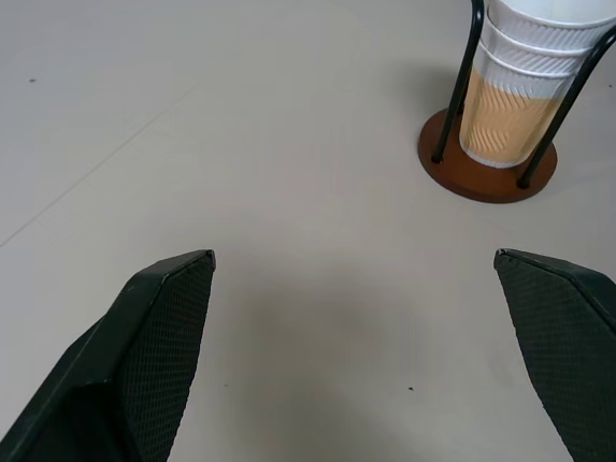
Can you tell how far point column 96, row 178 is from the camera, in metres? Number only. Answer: 0.336
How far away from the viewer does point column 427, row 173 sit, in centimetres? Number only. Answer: 32.6
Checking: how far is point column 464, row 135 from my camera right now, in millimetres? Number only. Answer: 316
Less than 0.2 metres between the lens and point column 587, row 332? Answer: yep
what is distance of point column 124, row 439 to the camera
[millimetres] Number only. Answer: 62
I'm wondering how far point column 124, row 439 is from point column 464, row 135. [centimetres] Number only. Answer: 31.0
